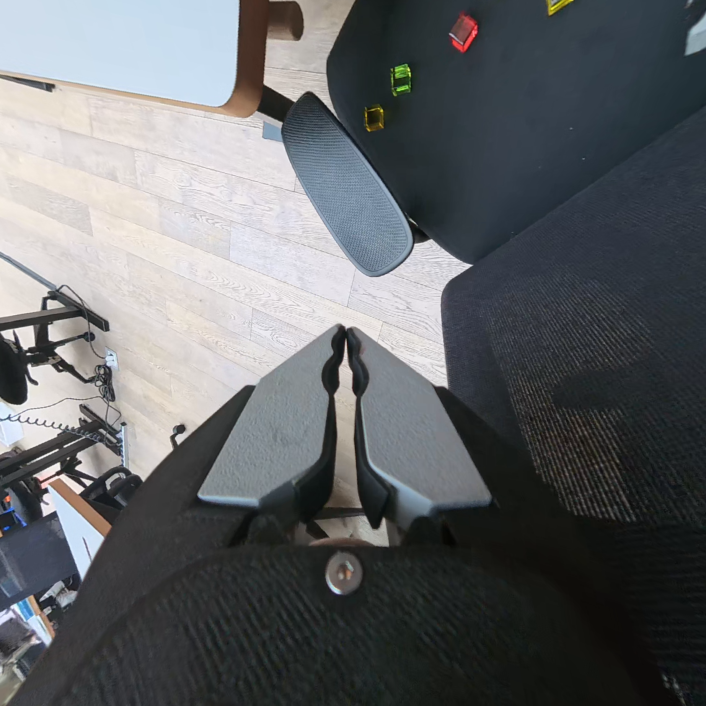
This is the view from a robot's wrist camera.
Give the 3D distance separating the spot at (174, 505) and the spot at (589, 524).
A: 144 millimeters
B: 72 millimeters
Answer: A
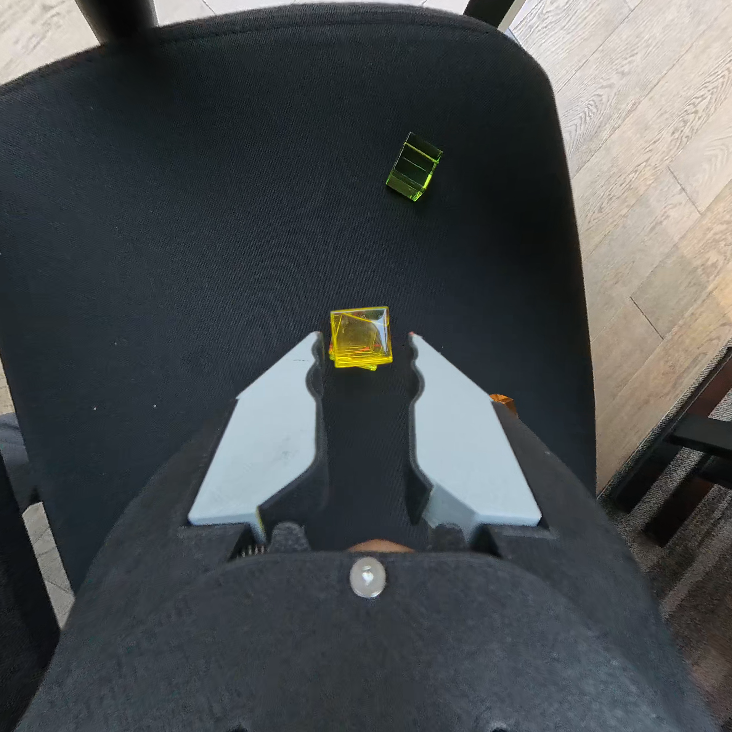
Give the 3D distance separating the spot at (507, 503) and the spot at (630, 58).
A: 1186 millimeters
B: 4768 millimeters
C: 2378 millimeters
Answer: A
